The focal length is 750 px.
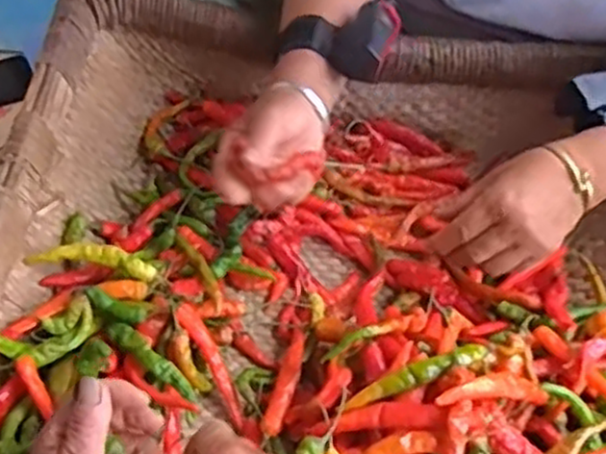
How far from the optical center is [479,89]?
0.805 metres

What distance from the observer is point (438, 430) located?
500mm

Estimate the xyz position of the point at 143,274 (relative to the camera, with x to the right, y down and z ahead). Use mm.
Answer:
(-124, 37, 566)

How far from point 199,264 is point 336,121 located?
267mm

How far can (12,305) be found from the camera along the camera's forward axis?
1.782 ft

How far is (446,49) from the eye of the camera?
761 millimetres

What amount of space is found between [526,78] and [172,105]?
1.160 ft

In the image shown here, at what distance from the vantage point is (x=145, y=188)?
707 millimetres

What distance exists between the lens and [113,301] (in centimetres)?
54.4

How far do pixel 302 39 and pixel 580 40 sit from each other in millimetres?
285

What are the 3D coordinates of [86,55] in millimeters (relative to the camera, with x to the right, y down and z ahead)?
(-202, -158, 686)

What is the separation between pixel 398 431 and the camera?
1.666 ft

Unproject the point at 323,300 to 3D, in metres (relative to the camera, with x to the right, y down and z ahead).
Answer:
(0.016, 0.064, 0.648)

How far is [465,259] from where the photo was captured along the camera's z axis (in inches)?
24.52

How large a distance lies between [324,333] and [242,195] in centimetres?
13.3

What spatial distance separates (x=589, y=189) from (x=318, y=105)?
0.725 ft

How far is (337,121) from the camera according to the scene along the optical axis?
2.609ft
